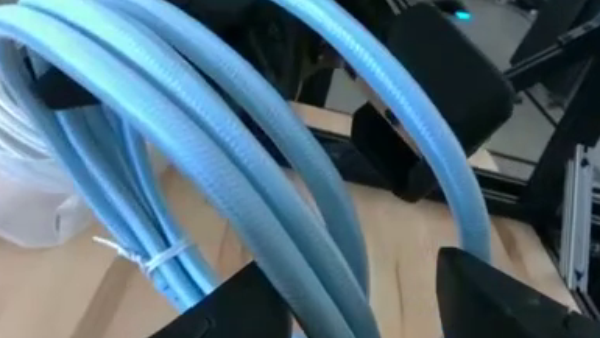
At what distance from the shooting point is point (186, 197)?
0.46 m

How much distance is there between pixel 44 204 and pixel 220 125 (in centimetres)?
31.5

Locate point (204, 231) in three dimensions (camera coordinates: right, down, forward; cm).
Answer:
(-7.9, 5.2, 42.4)

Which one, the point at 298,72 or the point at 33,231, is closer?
the point at 298,72

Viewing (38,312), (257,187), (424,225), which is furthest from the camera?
(424,225)

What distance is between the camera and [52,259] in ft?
1.18

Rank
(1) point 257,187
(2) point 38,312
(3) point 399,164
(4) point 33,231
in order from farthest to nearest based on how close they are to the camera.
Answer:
(4) point 33,231, (2) point 38,312, (3) point 399,164, (1) point 257,187

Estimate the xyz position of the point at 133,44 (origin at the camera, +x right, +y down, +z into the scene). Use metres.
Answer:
(-0.029, -0.022, 0.090)

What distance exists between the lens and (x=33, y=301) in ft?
1.07

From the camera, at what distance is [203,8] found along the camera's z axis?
148mm

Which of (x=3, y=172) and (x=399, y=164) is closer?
(x=399, y=164)

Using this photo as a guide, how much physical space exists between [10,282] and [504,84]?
33.3 cm

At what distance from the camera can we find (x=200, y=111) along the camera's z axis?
0.09m

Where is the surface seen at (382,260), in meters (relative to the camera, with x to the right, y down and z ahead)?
(0.074, 0.082, 0.447)

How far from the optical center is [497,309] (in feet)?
0.25

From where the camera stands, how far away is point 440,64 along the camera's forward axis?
13.1 cm

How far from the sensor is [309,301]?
8.6cm

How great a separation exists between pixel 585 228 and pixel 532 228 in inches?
2.78

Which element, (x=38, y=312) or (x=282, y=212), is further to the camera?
(x=38, y=312)

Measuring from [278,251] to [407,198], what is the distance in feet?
0.32

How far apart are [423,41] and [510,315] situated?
0.273 feet

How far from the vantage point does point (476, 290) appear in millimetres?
83

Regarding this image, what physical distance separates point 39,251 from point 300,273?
336mm
